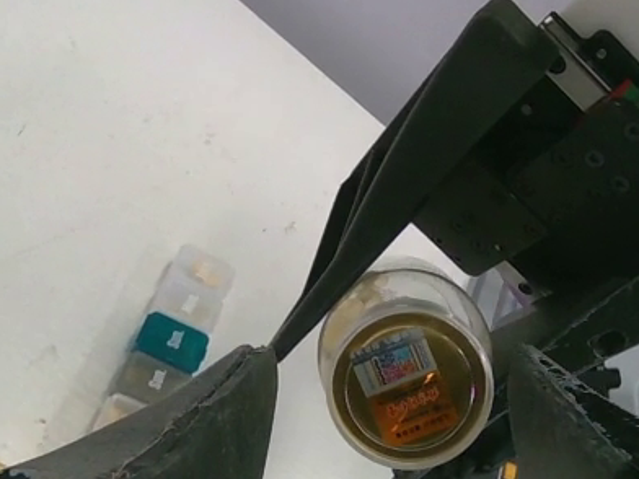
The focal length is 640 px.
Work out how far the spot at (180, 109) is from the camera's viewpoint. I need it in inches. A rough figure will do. Roughly 21 in.
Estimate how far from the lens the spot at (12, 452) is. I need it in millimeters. Looks like 336 mm.
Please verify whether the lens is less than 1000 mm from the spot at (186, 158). Yes.
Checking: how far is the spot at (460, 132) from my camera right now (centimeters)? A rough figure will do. The spot at (460, 132) sits about 17 cm away.
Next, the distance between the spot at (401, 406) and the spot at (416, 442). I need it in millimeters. The distance is about 10 mm.
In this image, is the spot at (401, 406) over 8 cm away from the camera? Yes.
